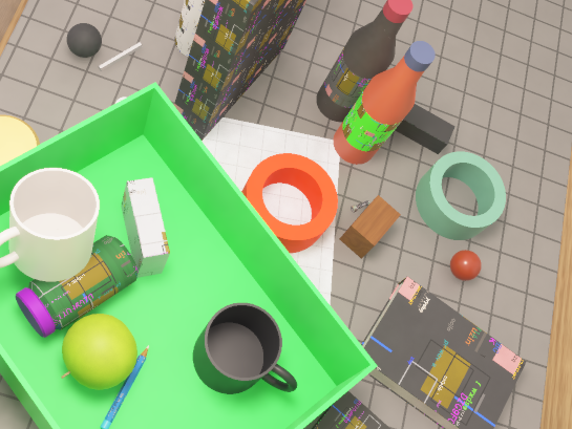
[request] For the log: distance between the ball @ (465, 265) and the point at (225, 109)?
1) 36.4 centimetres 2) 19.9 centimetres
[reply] 1) 36.4 centimetres
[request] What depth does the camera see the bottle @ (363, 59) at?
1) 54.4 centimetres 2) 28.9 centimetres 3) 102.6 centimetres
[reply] 3) 102.6 centimetres
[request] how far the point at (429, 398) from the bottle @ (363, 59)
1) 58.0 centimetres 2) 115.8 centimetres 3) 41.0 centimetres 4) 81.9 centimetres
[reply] 3) 41.0 centimetres
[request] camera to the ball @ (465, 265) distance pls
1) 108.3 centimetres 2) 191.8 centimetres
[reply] 1) 108.3 centimetres
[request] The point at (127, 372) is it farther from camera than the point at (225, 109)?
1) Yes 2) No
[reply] 2) No
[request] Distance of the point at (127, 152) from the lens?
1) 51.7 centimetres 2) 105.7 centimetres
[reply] 2) 105.7 centimetres
